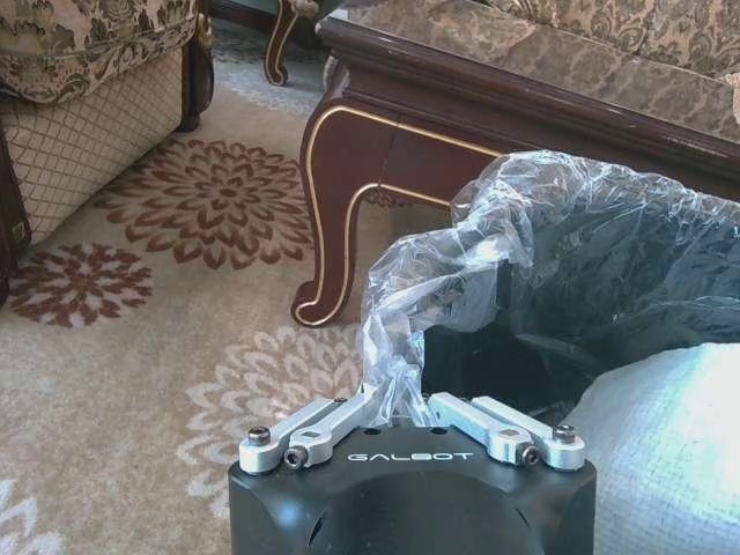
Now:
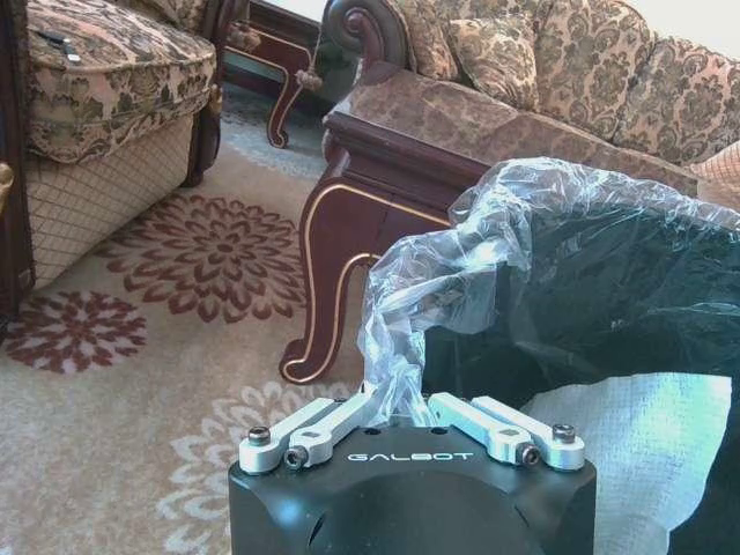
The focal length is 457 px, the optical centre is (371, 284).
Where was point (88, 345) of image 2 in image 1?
[94, 298]
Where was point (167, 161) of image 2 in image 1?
[158, 102]
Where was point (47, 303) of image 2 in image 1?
[49, 258]
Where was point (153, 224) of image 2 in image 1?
[151, 172]
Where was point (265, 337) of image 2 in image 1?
[275, 281]
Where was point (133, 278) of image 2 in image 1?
[135, 228]
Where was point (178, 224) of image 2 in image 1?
[178, 171]
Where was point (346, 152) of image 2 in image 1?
[346, 70]
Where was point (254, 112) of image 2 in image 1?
[250, 49]
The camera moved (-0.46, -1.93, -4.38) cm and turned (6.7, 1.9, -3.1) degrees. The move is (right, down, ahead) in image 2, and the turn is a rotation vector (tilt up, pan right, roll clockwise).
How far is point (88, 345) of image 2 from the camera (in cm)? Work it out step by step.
Same point in image 1: (94, 298)
Lens distortion: small
Without the rotation = (94, 298) rotated by (-6.7, -1.9, 3.1) degrees = (68, 337)
Shift in x = 68 − 88 = -20 px
Pixels from centre = 68 − 371 = -303 px
Depth = (focal length × move right − pixels from centre × move ahead) / shift = (457 × (-0.46) − (-303) × (-4.38)) / (-20) = (-210.22 − 1327.14) / (-20) = -1537.36 / (-20) = 76.9 cm
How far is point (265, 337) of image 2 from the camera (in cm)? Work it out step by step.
Same point in image 1: (275, 281)
Lens distortion: small
Without the rotation = (275, 281) rotated by (-6.7, -1.9, 3.1) degrees = (257, 329)
Shift in x = 257 − 265 = -8 px, too small to triangulate
Depth by eye ≈ 93.9 cm
